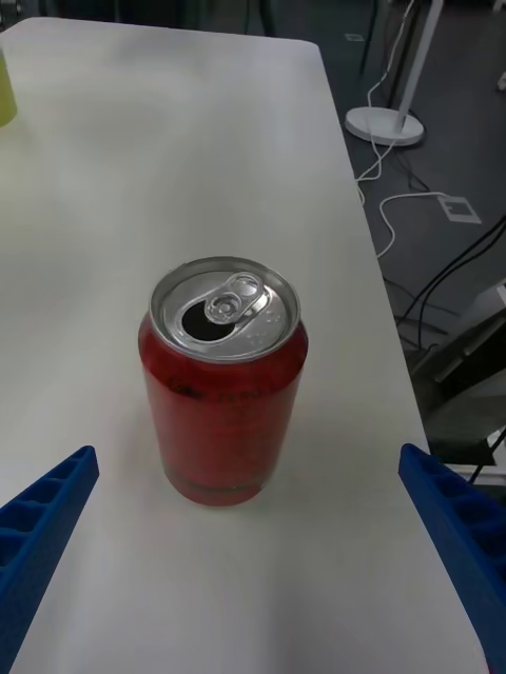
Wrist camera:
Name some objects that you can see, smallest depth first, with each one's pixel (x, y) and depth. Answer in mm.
red soda can: [224, 340]; 144 mm
white floor socket: [455, 209]; 1985 mm
white cable: [380, 158]; 2232 mm
white round stand base: [376, 123]; 2473 mm
white floor socket: [349, 37]; 3851 mm

